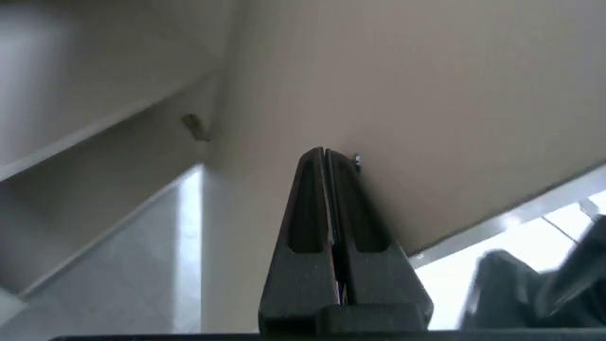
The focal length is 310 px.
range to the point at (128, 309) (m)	0.620
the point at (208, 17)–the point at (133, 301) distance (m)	0.567
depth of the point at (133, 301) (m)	0.630
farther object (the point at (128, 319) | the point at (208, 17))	point at (128, 319)
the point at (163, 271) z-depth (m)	0.678
